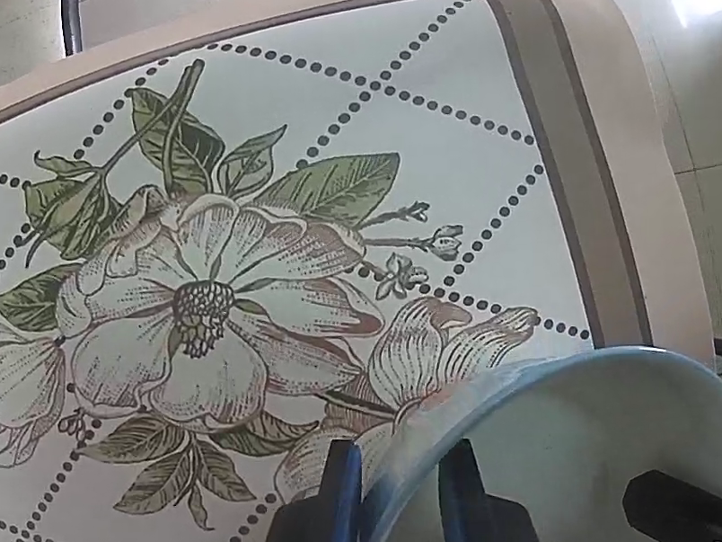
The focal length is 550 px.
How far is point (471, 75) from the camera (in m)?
0.162
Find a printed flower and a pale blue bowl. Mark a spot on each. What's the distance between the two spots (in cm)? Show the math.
Printed flower: at (204, 330), depth ≈ 15.1 cm
Pale blue bowl: at (563, 474), depth ≈ 15.0 cm
Difference across the image ≈ 11.1 cm
Depth difference = 15.1 - 15.0 = 0.1 cm
Distance = √(difference across the image² + depth difference²) = √(11.1² + 0.1²) = 11.1 cm
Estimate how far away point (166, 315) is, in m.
0.148
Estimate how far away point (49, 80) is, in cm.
14.7
